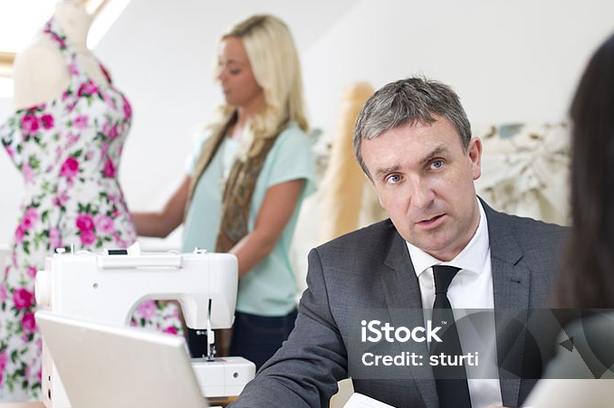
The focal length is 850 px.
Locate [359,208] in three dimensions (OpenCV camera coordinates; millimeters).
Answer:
(213, 19, 3529)

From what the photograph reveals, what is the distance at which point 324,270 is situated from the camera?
5.45 feet

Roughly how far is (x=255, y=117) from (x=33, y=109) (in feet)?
2.31

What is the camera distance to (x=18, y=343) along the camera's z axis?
2489mm

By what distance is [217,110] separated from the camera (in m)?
2.96

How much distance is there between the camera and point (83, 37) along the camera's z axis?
8.64 ft

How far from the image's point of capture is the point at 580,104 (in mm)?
691

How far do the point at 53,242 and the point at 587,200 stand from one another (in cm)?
208

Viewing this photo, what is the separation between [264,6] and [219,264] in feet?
8.34

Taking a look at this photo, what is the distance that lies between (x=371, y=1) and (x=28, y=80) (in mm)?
2042

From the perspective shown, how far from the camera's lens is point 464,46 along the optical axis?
11.9ft

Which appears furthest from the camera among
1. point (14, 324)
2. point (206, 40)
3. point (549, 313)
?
point (206, 40)

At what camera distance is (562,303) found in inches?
28.4

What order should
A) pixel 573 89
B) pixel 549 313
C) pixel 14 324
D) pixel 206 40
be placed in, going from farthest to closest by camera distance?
pixel 206 40
pixel 14 324
pixel 549 313
pixel 573 89

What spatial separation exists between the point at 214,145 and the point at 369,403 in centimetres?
167

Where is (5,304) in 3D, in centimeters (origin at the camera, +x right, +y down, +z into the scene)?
(-91, 30, 253)

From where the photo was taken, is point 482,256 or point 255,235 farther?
point 255,235

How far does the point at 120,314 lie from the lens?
1667 mm

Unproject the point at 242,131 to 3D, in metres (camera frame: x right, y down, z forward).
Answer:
(-0.22, -0.24, 2.86)

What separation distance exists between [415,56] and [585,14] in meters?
0.86

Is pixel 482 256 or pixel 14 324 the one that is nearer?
pixel 482 256

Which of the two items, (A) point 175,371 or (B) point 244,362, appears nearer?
(A) point 175,371

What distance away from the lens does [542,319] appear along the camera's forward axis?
1528 mm
